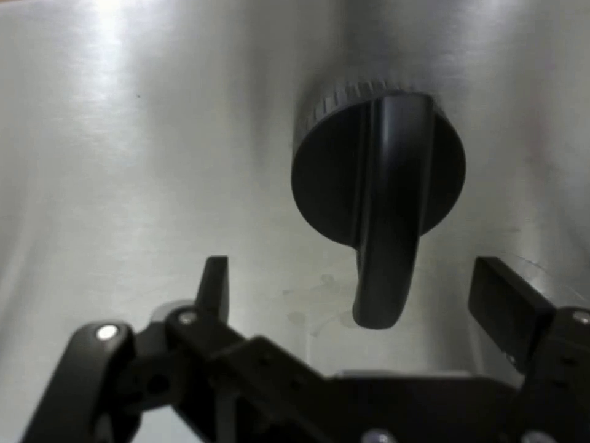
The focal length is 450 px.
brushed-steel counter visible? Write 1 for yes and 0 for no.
1
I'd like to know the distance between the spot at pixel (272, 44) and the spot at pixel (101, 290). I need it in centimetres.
around 17.6 cm
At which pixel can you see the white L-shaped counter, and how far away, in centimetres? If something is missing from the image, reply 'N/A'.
N/A
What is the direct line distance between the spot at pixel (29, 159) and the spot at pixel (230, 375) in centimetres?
around 18.6 cm
